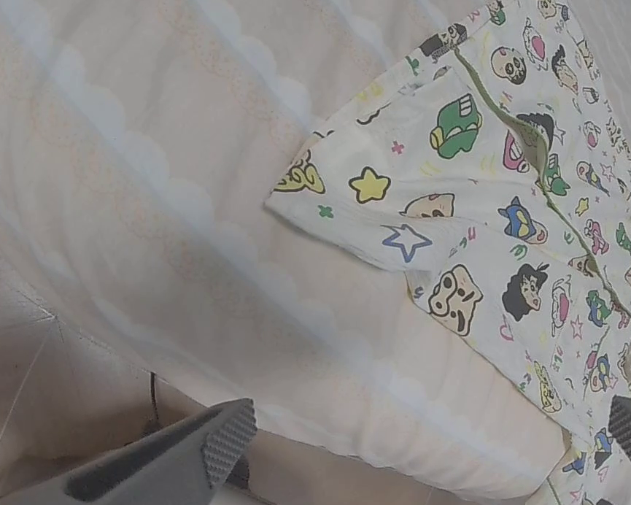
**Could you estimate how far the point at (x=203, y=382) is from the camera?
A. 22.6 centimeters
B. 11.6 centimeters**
A. 22.6 centimeters

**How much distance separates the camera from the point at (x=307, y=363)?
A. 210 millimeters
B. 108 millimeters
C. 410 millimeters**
A. 210 millimeters

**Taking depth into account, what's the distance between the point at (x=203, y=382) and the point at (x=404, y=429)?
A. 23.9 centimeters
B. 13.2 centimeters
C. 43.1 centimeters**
B. 13.2 centimeters

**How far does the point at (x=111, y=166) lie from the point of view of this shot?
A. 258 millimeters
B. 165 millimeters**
B. 165 millimeters

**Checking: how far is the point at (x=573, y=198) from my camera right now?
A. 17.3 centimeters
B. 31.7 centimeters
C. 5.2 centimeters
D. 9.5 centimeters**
B. 31.7 centimeters

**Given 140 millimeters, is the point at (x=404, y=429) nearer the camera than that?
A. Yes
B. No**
B. No

